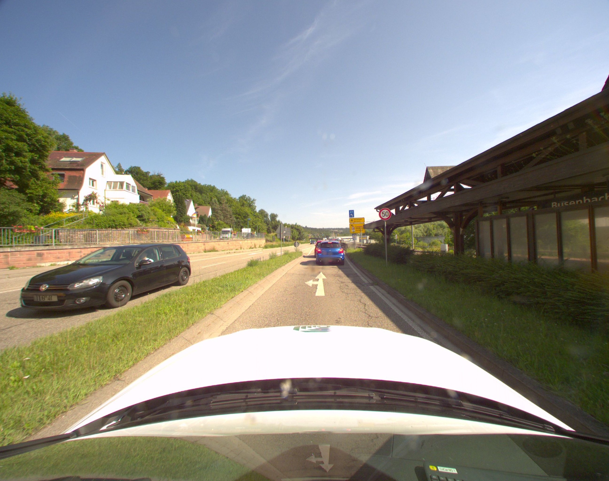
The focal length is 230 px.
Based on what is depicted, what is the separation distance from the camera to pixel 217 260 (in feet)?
56.9

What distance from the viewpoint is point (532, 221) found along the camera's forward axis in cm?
581

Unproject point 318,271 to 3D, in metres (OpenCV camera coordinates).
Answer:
(0.48, 1.53, 10.87)

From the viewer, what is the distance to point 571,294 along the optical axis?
3676 millimetres

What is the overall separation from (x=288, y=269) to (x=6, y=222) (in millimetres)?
23799

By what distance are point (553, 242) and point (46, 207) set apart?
123 feet

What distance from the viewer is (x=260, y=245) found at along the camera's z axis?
42678 millimetres

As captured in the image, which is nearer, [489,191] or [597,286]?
[597,286]

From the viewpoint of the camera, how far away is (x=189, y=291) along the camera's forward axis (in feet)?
19.5

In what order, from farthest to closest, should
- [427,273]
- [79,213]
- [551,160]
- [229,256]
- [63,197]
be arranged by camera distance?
[63,197], [79,213], [229,256], [427,273], [551,160]

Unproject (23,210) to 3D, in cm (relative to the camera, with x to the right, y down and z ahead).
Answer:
(-2183, -215, 1743)

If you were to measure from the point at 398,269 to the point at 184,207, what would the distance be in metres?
65.8

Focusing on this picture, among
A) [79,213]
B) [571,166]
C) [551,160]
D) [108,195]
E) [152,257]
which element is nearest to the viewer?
[571,166]

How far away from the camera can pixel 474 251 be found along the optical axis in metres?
7.18

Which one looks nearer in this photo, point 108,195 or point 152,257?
point 152,257

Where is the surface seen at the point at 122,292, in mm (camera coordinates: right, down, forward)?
(-4391, 1247, 5362)

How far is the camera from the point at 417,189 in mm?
13467

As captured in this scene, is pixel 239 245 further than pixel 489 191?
Yes

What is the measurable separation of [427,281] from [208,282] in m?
6.85

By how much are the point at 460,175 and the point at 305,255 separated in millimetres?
13525

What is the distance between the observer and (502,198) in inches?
297

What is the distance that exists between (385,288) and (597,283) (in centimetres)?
404

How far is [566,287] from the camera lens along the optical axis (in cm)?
387
